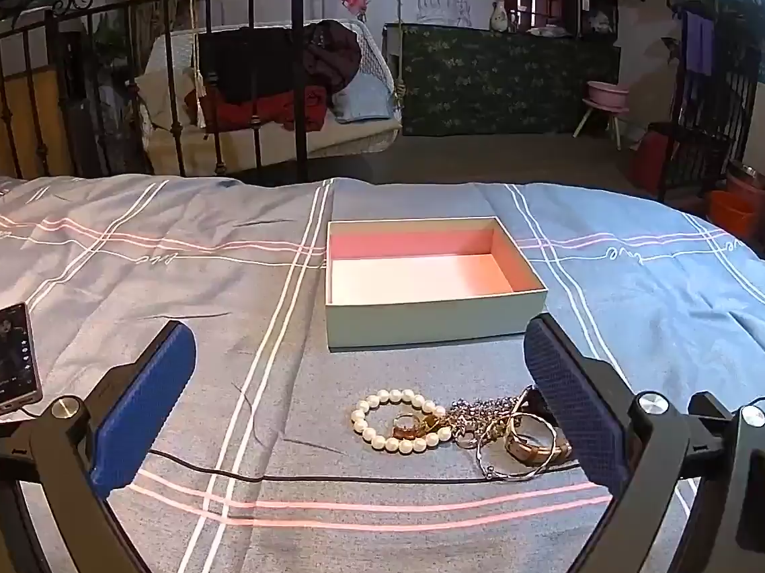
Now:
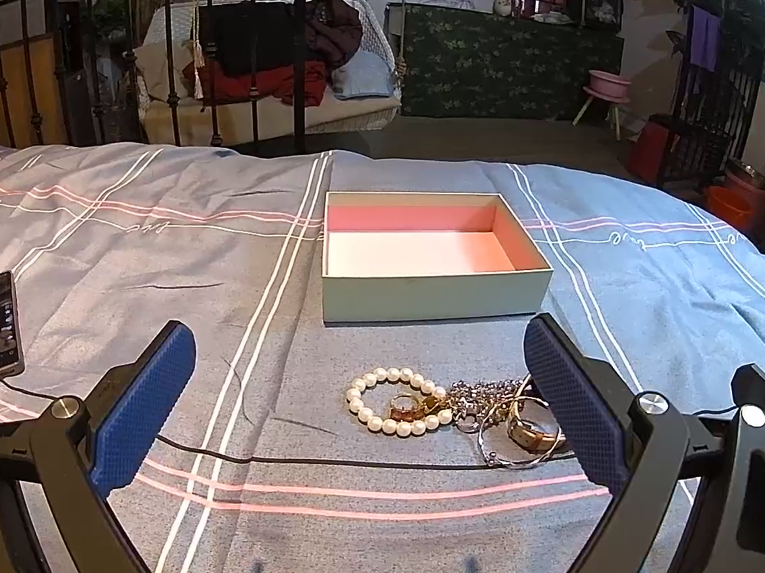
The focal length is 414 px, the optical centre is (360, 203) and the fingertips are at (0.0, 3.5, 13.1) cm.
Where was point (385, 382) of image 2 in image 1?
[388, 403]
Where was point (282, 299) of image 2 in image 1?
[288, 326]
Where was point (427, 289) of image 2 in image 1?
[427, 313]
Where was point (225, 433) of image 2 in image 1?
[237, 455]
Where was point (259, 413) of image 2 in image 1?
[269, 435]
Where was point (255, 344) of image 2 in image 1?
[263, 370]
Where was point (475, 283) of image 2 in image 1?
[474, 305]
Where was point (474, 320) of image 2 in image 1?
[473, 341]
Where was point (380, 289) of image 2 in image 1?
[381, 315]
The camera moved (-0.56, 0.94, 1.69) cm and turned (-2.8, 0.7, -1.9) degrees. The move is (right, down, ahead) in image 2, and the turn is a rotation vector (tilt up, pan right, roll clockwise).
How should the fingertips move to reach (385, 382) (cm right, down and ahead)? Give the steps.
Match in image 1: (388, 403)
Lens distortion: too large to triangulate
Estimated depth ≈ 28.1 cm
Right of the camera ≈ 1.9 cm
Down from the camera ≈ 13.1 cm
Offset = (right, down, depth) − fingertips = (1.9, 13.1, 28.1) − (0.0, 3.5, 13.1) = (1.9, 9.6, 15.0) cm
Between the fingers? no
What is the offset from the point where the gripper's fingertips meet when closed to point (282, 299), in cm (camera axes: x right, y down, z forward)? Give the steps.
Match in image 1: (288, 326)
Lens distortion: small
Without the rotation = (288, 326) rotated by (2.8, -0.7, 1.9) degrees = (280, 302)
Parallax in y = 302 − 299 = 3 px, too small to triangulate
Estimated depth ≈ 37.7 cm
Right of the camera ≈ -7.3 cm
Down from the camera ≈ 9.1 cm
Offset = (right, down, depth) − fingertips = (-7.3, 9.1, 37.7) − (0.0, 3.5, 13.1) = (-7.3, 5.6, 24.6) cm
Between the fingers? no
